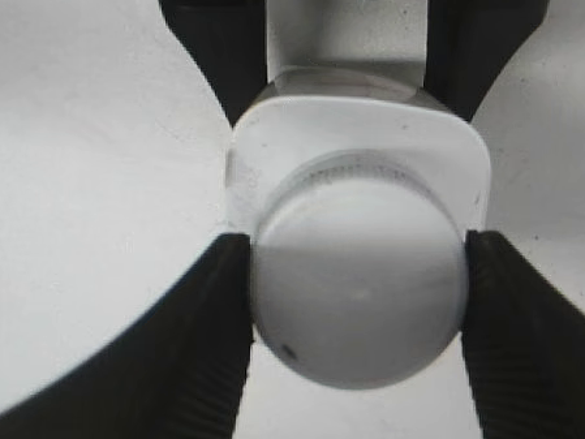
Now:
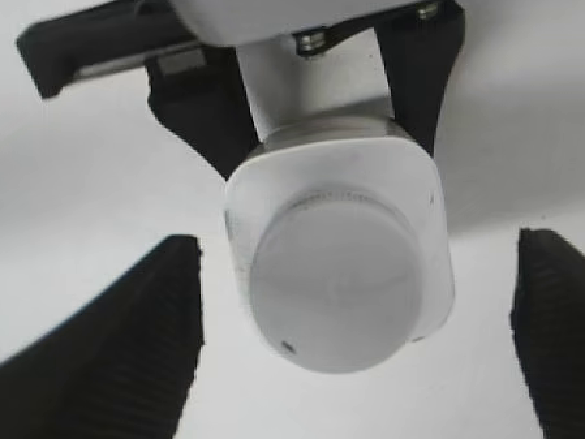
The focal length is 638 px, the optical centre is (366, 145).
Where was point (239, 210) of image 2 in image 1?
[247, 155]
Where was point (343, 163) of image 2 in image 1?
[386, 130]
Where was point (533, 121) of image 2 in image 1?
[564, 129]
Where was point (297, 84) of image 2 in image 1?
[319, 23]
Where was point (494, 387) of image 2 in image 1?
[447, 396]
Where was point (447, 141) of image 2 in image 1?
hidden
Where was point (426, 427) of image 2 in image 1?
[365, 421]
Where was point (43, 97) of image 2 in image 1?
out of view
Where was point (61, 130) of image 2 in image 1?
[36, 9]
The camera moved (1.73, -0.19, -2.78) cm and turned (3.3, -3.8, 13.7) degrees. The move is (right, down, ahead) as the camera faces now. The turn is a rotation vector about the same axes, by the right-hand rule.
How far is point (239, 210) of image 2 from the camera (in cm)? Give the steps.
Same point in image 1: (247, 155)
Lens distortion: small
With the camera's turn undone = (247, 155) rotated by (-3.3, 3.8, -13.7) degrees = (300, 214)
Disparity in x = 300 - 239 = 61 px
Pixels from centre = 300 - 366 = -66 px
Depth = (focal length × move right - pixels from centre × move ahead) / disparity = (638 × 1.73 - (-66) × (-2.78)) / 61 = (1103.74 - 183.48) / 61 = 920.26 / 61 = 15.1 cm
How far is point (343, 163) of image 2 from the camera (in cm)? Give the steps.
Same point in image 1: (386, 130)
Lens distortion: small
With the camera's turn undone = (386, 130) rotated by (-3.3, 3.8, -13.7) degrees = (428, 157)
Disparity in x = 428 - 343 = 85 px
Pixels from centre = 428 - 366 = 62 px
Depth = (focal length × move right - pixels from centre × move ahead) / disparity = (638 × 1.73 - 62 × (-2.78)) / 85 = (1103.74 - (-172.36)) / 85 = 1276.1 / 85 = 15.0 cm
